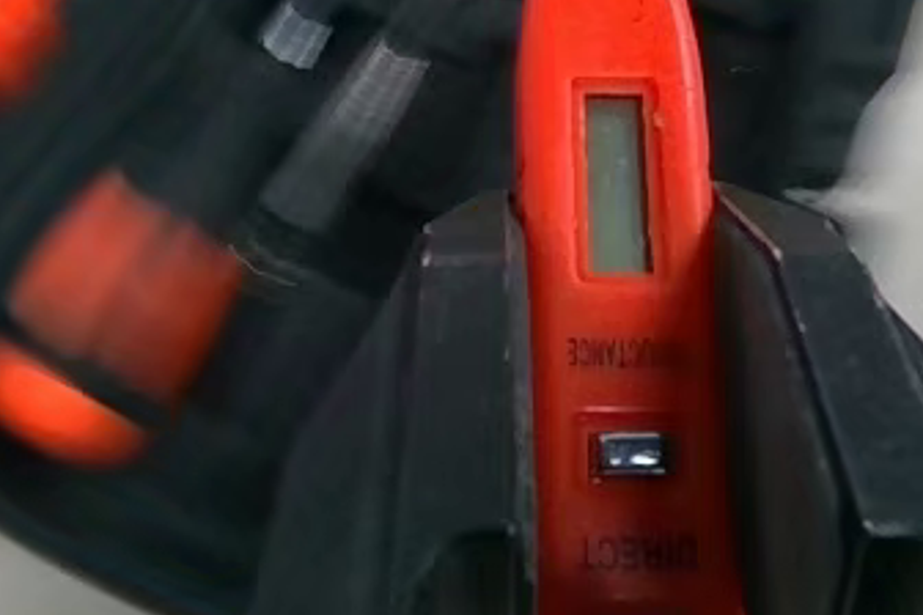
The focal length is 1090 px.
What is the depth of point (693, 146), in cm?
9.1
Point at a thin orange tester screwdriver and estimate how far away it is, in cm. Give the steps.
Location: (611, 199)
Edge pixels: (516, 179), (705, 172)
Apparent span = √((705 - 516)² + (179 - 172)²) = 189 px
True span ≈ 1.6 cm
Depth = focal length · true span / apparent span = 1090 · 1.6 / 189 = 9.2 cm
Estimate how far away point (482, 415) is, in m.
0.064
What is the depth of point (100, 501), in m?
0.156
